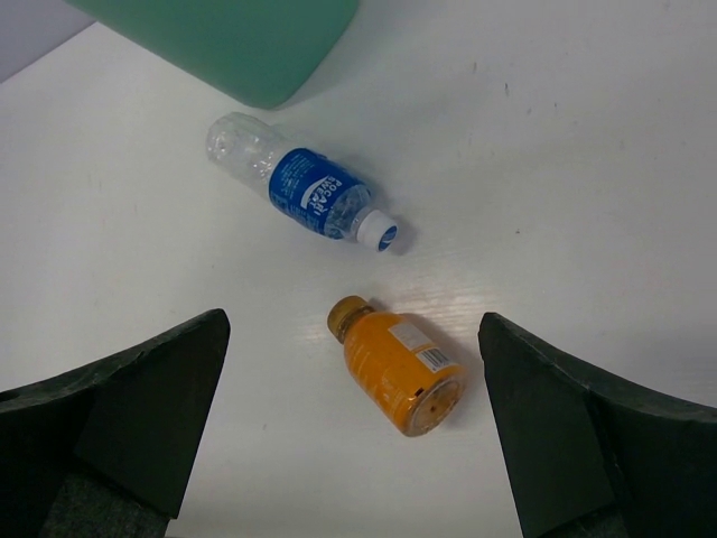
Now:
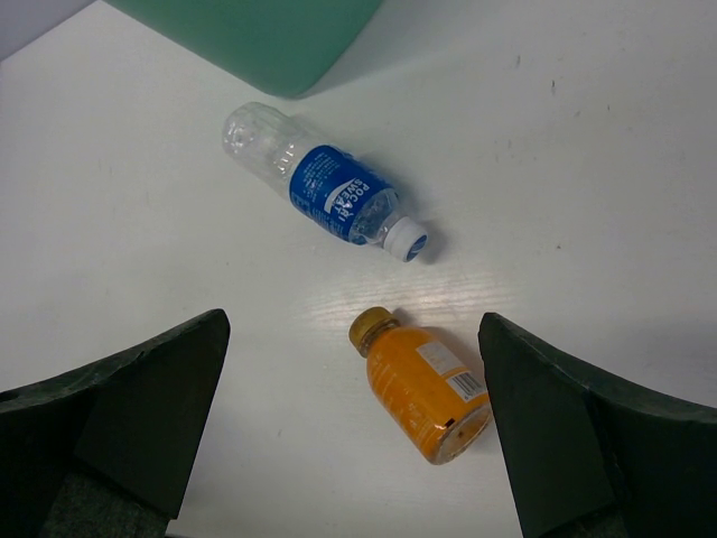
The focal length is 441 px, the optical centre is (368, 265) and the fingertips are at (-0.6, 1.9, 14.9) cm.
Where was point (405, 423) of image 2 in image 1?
[379, 397]
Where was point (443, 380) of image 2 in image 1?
[412, 355]
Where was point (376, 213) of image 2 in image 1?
[351, 210]
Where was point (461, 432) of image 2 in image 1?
[432, 406]
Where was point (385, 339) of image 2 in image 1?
[360, 322]
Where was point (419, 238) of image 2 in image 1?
[389, 228]
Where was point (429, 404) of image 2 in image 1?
[400, 377]
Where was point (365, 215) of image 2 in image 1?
[340, 212]
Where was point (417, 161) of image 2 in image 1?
[387, 161]
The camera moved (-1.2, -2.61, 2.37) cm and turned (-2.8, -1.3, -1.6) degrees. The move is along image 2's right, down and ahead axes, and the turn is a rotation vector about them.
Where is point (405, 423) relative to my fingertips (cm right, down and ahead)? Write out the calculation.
Same point in image 1: (379, 397)
Lens distortion: small
With the camera's turn undone = (379, 397) rotated by (2.8, 1.3, 1.6) degrees = (385, 374)
Shift in y = 374 - 423 = -49 px
Pixels from centre = 374 - 265 = 109 px
Depth = (focal length · move down - pixels from centre · move ahead) / shift = (441 · (-2.61) - 109 · 2.37) / (-49) = (-1151.01 - 258.33) / (-49) = -1409.34 / (-49) = 28.8 cm
Right of the camera = (x - centre x) · depth / focal length = (405 - 368) · 28.8 / 441 = 2.4 cm
Down from the camera = (y - centre y) · depth / focal length = (423 - 265) · 28.8 / 441 = 10.3 cm
Offset = (right, down, depth) - fingertips = (2.4, 10.3, 28.8) - (-0.6, 1.9, 14.9) = (3.0, 8.4, 13.9) cm
If I closed now, would that point be between the fingertips? no
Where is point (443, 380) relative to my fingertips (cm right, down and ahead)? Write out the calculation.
Same point in image 1: (412, 355)
Lens distortion: small
With the camera's turn undone = (412, 355) rotated by (2.8, 1.3, 1.6) degrees = (419, 334)
Shift in y = 334 - 380 = -46 px
Pixels from centre = 334 - 265 = 69 px
Depth = (focal length · move down - pixels from centre · move ahead) / shift = (441 · (-2.61) - 69 · 2.37) / (-46) = (-1151.01 - 163.53) / (-46) = -1314.54 / (-46) = 28.6 cm
Right of the camera = (x - centre x) · depth / focal length = (443 - 368) · 28.6 / 441 = 4.9 cm
Down from the camera = (y - centre y) · depth / focal length = (380 - 265) · 28.6 / 441 = 7.5 cm
Offset = (right, down, depth) - fingertips = (4.9, 7.5, 28.6) - (-0.6, 1.9, 14.9) = (5.5, 5.6, 13.7) cm
If I closed now, would that point be between the fingertips? no
